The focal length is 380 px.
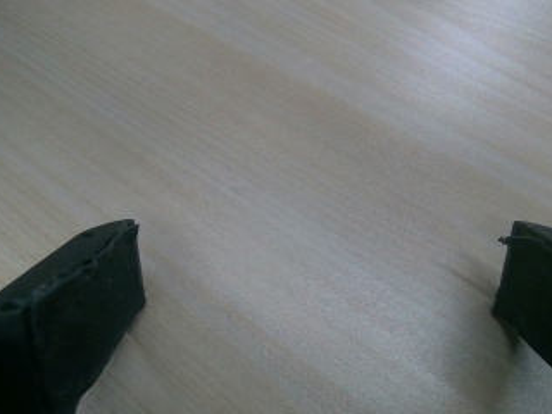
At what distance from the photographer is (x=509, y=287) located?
0.079 m

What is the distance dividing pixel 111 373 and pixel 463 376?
0.281ft

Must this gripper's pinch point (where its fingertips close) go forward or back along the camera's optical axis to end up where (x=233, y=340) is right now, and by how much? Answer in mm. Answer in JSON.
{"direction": "back", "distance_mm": 17}

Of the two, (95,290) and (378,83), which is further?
(378,83)

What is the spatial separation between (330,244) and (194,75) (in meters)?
0.080

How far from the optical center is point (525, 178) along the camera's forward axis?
0.378ft

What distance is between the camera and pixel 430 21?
149 mm

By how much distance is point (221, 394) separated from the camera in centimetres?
8.9

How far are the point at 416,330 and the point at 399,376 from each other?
12mm

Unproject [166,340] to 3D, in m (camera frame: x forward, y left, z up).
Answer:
(0.095, 0.028, -0.034)

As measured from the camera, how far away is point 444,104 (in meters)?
0.129

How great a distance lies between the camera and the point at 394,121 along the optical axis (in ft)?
0.412

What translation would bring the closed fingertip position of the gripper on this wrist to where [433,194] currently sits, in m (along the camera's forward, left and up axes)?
(0.001, -0.036, 0.010)

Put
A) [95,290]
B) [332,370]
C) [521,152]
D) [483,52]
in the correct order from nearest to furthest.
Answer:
[95,290], [332,370], [521,152], [483,52]

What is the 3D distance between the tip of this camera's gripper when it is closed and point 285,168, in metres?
0.021

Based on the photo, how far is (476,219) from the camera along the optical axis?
10.9cm

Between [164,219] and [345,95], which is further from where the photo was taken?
[345,95]

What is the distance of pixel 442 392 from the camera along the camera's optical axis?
89 millimetres

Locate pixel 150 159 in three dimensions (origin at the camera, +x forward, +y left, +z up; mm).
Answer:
(120, 40, 15)

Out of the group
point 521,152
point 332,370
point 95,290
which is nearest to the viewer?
point 95,290

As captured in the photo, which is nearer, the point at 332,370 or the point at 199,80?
the point at 332,370

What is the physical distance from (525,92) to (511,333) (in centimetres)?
8.8

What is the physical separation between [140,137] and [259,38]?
0.199 feet

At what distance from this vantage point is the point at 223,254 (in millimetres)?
105

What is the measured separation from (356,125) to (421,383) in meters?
0.079

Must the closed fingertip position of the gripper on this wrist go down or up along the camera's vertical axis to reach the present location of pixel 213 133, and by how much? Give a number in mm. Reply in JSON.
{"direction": "up", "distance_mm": 31}

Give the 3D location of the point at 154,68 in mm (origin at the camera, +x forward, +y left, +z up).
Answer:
(138, 45, 51)
